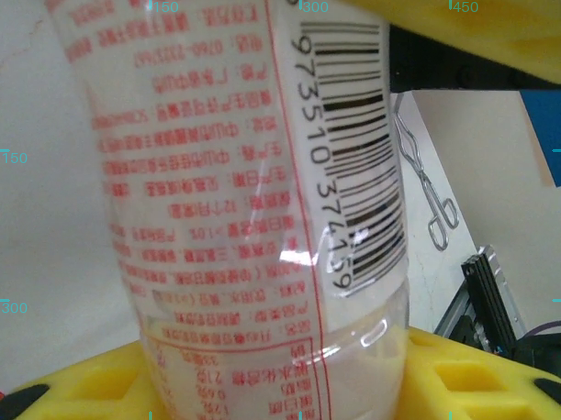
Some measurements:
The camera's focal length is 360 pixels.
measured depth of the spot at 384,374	6.3 centimeters
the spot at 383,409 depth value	6.4 centimeters
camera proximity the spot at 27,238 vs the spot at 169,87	The spot at 169,87
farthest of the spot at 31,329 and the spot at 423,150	The spot at 423,150
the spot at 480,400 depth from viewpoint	5.8 centimeters
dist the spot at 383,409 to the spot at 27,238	19.8 centimeters
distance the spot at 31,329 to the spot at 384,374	18.9 centimeters
